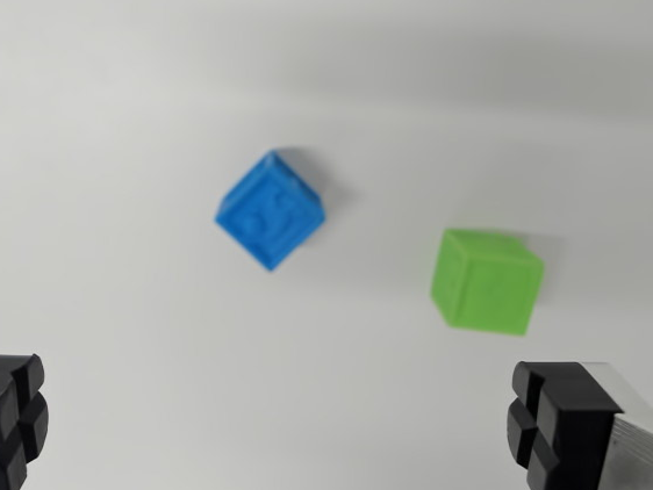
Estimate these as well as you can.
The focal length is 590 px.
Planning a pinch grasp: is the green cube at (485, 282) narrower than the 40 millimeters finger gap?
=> no
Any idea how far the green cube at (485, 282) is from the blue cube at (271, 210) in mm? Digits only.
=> 154
